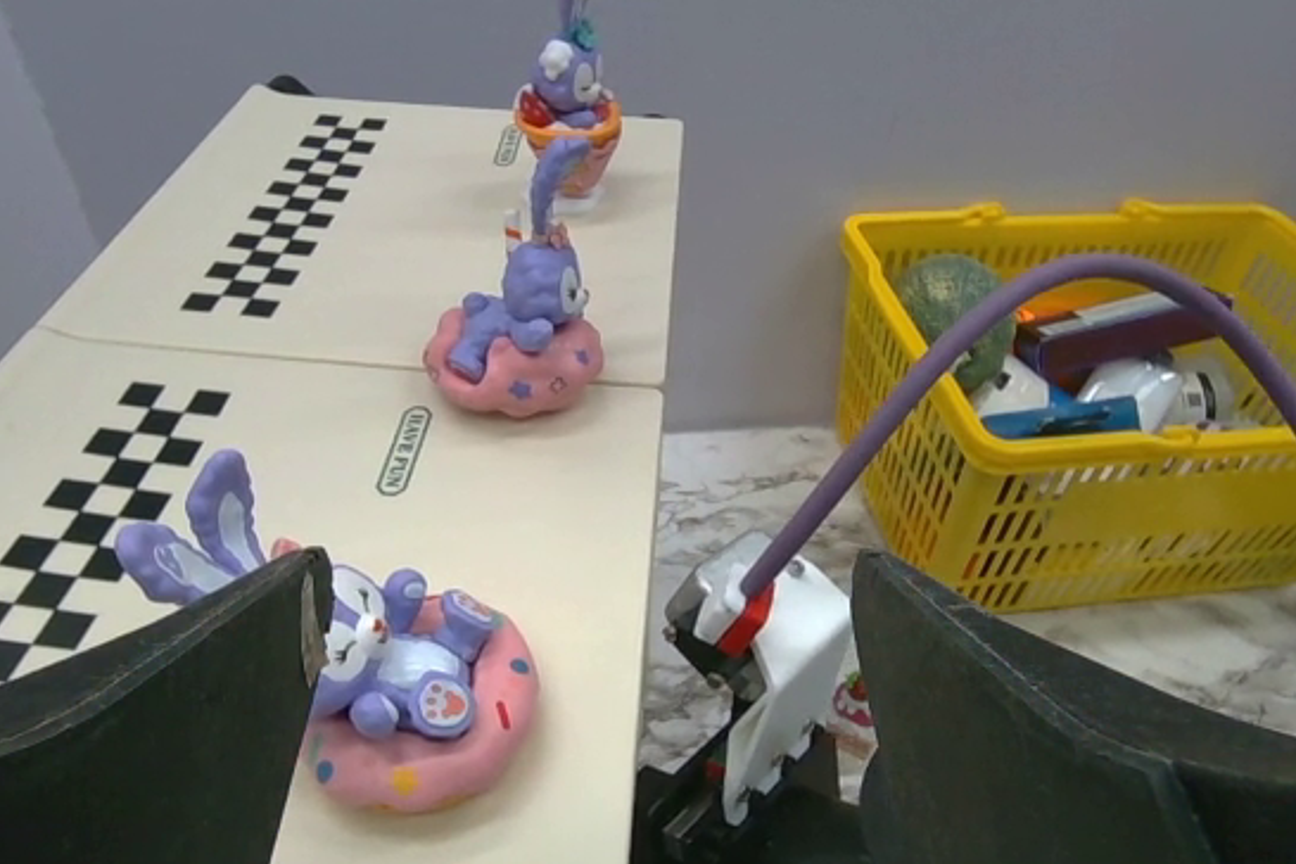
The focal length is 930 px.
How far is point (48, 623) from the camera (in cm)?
26.4
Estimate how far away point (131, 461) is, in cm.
31.3
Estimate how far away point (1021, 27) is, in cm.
74.6
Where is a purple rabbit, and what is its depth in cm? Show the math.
Location: (544, 295)
Edges: (509, 250), (586, 292)
Size in pixels = √((586 - 509)² + (292 - 250)²) = 88 px
Physical size ≈ 2.9 cm
Distance = focal length · physical size / size in pixels = 930 · 2.9 / 88 = 30.6 cm
